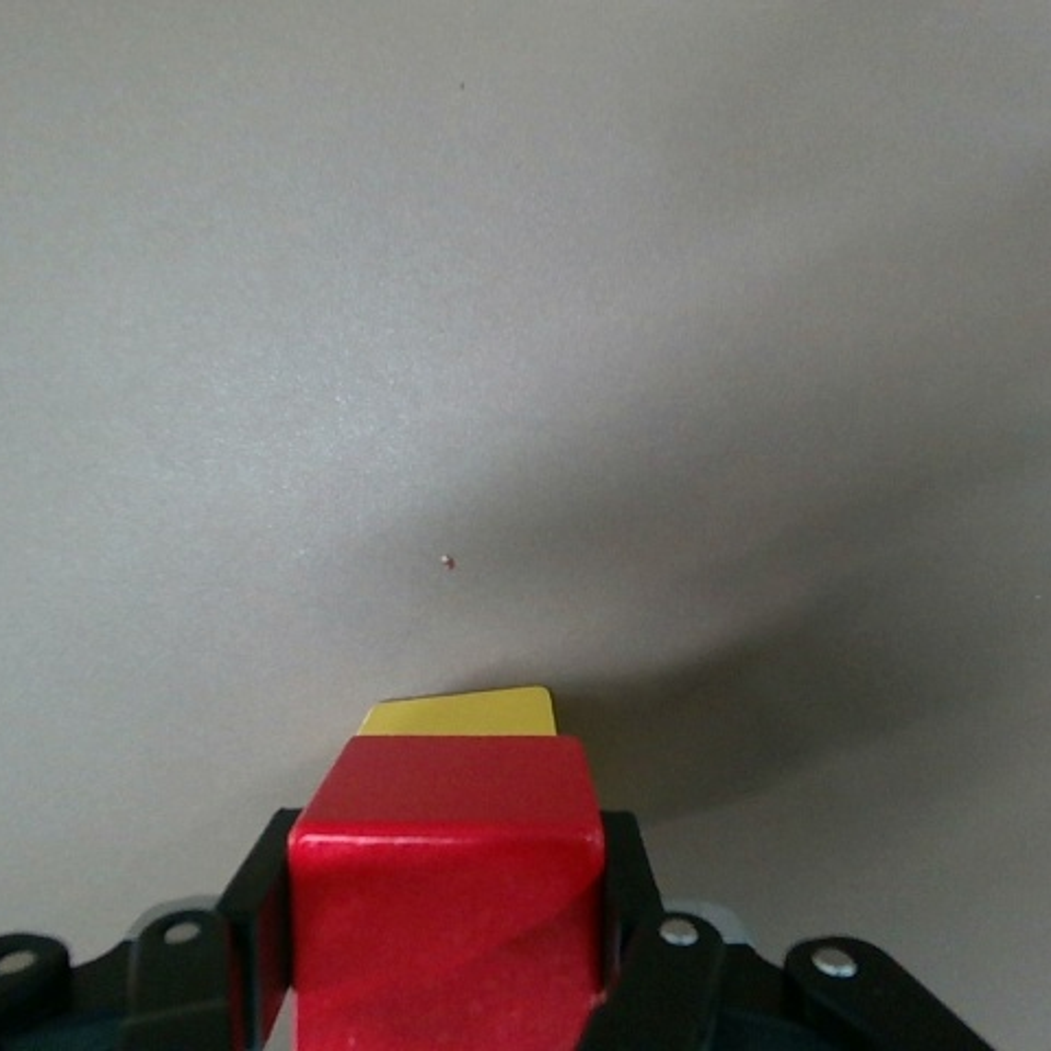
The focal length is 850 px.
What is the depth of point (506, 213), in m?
0.22
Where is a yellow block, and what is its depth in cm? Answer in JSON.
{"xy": [495, 712], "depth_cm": 21.7}
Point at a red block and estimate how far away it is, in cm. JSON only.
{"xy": [447, 855], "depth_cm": 12.9}
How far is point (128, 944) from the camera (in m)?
0.12
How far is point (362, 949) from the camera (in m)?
0.13
